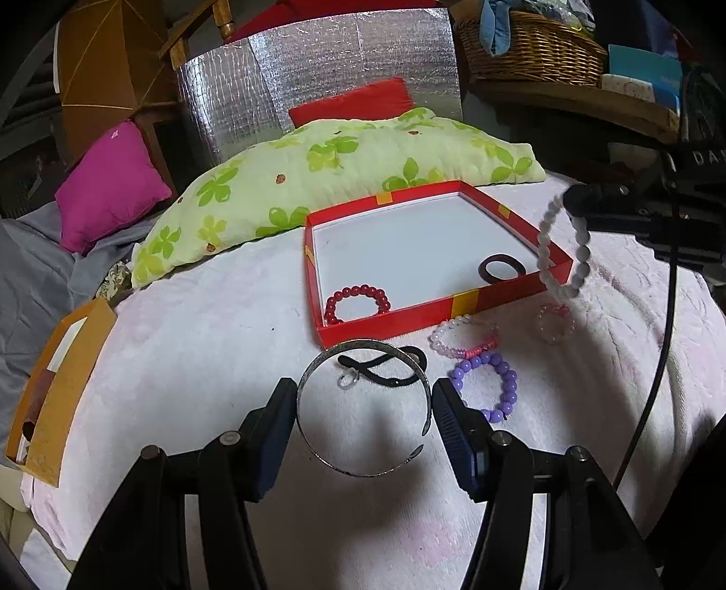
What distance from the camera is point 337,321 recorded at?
26.1 centimetres

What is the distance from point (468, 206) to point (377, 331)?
11.31 inches

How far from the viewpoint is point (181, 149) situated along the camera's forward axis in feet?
2.601

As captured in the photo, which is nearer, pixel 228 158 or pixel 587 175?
pixel 587 175

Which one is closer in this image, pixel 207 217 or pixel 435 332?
pixel 435 332

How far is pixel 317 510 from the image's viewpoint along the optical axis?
14.1 centimetres

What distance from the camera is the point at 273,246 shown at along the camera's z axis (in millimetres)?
431

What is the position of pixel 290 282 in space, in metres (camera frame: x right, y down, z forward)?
(-0.089, -0.015, 0.340)

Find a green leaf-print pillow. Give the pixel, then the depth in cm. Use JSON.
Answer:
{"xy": [343, 165], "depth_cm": 44.8}

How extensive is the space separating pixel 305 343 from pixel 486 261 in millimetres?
208

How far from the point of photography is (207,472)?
53mm

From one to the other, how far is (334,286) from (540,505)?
27.7cm

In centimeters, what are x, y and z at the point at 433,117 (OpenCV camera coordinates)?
(20.4, -52.6, 69.3)

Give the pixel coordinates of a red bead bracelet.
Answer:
[357,292]

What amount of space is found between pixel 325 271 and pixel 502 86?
80.6 cm

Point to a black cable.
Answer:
(661, 363)

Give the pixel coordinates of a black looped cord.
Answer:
(386, 368)

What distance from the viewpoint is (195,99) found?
716mm

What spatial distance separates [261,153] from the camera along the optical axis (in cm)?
48.6

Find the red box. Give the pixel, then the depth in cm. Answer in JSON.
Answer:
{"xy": [400, 317], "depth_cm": 22.6}

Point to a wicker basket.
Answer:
(532, 50)

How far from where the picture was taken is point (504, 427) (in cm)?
15.8

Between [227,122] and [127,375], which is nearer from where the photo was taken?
[127,375]
